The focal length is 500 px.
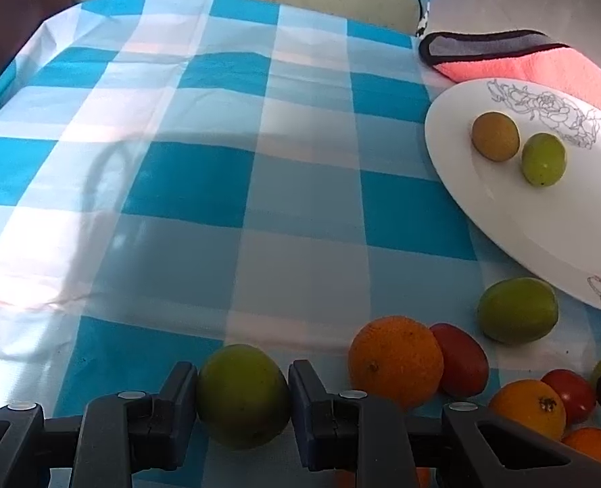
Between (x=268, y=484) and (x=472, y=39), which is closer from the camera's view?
(x=268, y=484)

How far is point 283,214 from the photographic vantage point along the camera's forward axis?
0.234 metres

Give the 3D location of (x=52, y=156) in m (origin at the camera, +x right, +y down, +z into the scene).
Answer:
(-0.132, -0.048, 0.245)

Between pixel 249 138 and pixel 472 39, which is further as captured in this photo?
pixel 472 39

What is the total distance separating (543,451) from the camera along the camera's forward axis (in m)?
0.076

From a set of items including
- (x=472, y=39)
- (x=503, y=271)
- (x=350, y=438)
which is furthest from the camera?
(x=472, y=39)

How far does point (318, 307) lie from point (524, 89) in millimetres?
246

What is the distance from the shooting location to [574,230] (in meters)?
0.251

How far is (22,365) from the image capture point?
0.540 ft

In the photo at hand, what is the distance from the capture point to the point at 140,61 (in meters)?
0.322

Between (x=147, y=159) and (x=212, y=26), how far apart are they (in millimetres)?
170

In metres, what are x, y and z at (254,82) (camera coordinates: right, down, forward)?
(-0.028, -0.105, 0.314)

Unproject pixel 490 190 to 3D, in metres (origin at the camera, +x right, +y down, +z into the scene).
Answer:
(0.104, -0.029, 0.261)

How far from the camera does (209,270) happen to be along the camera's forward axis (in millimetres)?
206

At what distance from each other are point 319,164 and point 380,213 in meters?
0.044

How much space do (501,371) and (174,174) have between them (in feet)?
0.580

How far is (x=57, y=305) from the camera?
7.23 inches

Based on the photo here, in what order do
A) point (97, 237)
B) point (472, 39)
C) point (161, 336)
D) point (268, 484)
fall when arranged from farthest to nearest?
point (472, 39) → point (97, 237) → point (161, 336) → point (268, 484)

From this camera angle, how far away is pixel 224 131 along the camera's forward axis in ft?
0.895

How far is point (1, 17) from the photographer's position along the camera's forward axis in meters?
0.274

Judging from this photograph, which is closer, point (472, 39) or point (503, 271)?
point (503, 271)

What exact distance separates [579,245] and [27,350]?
268mm

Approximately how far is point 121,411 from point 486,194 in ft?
0.714
